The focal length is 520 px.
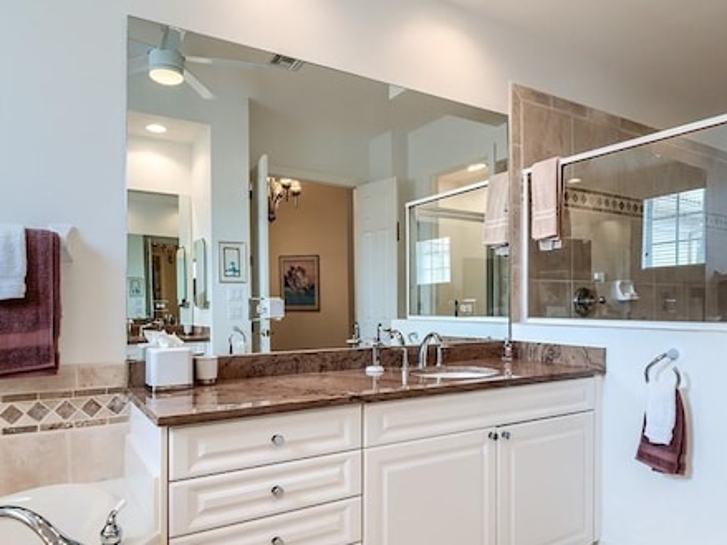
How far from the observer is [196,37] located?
6.63 ft

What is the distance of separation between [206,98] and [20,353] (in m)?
1.12

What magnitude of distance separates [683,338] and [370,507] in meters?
1.38

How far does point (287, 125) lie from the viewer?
2224 mm

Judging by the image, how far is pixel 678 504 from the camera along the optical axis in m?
1.99

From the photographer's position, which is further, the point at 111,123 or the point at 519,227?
the point at 519,227

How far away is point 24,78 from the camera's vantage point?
5.64 feet

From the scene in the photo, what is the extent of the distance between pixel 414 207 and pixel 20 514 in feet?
6.47

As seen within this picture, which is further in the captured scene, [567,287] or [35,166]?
[567,287]

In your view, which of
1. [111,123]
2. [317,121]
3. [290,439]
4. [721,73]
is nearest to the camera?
[290,439]

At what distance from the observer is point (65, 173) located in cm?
175

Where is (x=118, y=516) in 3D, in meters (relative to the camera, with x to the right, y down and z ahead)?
(-0.72, 0.72, 1.49)

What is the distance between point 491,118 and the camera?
9.10ft

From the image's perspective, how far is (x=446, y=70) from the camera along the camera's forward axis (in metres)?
2.64

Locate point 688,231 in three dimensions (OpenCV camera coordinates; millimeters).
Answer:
(1578, -196, 2512)

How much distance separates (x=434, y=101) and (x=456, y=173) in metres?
0.37

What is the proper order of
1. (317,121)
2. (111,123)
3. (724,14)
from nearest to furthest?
(111,123) < (317,121) < (724,14)

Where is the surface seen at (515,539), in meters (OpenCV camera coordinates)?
(0.60, 1.06, 1.97)

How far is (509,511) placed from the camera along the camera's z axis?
196 cm

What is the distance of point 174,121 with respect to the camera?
6.50 feet

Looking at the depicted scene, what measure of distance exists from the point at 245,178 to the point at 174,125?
317 mm

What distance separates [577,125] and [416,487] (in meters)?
2.36
